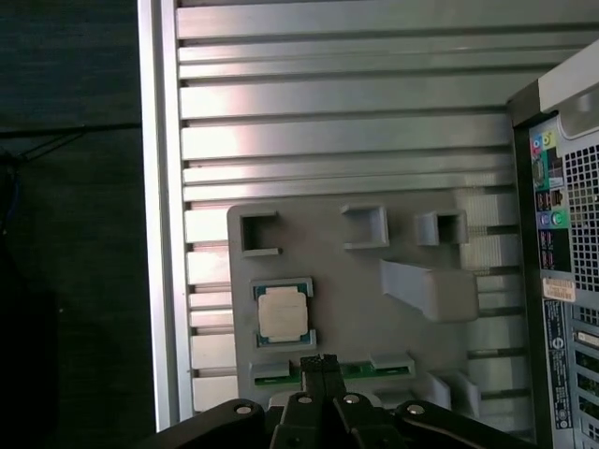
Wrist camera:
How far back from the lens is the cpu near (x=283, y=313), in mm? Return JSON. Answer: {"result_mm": 332}
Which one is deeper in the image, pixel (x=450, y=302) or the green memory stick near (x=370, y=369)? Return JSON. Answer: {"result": "green memory stick near (x=370, y=369)"}
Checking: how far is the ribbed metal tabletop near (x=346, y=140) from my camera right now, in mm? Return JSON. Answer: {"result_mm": 360}
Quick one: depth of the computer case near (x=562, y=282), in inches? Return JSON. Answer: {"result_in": 12.4}
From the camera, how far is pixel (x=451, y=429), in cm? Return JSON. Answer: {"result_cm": 9.7}
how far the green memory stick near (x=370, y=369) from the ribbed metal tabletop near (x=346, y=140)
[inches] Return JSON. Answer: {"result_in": 8.4}
